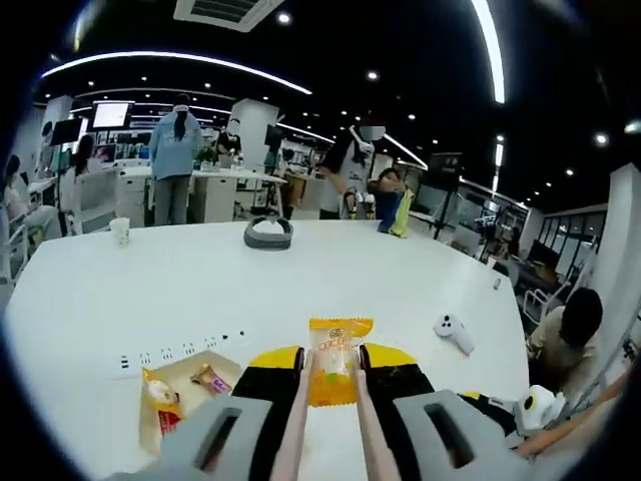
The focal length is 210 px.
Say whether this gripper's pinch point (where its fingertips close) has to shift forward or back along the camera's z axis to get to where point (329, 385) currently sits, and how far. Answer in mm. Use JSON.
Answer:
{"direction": "back", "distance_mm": 35}

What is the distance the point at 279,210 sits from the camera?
11.539ft

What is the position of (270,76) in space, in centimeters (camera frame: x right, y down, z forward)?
(-96.9, -295.2, 268.4)

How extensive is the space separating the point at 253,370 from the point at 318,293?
457 mm

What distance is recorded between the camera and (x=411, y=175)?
17.481 feet

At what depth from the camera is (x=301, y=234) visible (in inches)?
35.38

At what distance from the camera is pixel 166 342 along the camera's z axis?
0.824ft

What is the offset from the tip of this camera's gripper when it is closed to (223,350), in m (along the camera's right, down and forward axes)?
(-0.167, 0.118, 0.164)

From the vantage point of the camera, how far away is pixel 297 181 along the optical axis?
4.408 m

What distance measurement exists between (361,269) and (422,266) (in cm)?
36.9

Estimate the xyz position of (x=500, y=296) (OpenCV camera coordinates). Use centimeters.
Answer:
(88.4, 24.8, 79.0)

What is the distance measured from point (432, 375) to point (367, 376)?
1.230 ft

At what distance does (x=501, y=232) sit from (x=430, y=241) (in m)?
3.702

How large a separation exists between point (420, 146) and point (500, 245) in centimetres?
331.7

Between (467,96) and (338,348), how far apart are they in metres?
3.813

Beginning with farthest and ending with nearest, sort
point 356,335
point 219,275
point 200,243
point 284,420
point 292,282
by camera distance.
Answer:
point 200,243
point 292,282
point 219,275
point 356,335
point 284,420

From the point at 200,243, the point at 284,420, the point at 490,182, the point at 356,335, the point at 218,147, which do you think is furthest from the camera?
the point at 490,182

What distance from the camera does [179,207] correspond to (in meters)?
1.619

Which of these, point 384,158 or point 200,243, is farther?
point 384,158

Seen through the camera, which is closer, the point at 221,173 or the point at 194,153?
the point at 194,153

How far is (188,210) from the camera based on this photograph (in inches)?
97.93

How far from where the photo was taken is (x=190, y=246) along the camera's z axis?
56.1cm

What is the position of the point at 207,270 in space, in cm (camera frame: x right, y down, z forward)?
(-30.6, 5.8, 48.1)

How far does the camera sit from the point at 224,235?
0.694 meters

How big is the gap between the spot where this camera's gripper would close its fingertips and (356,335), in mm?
23

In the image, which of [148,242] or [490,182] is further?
[490,182]

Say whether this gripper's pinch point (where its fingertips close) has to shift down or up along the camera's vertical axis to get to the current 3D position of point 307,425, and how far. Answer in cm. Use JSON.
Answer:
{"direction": "down", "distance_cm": 18.7}
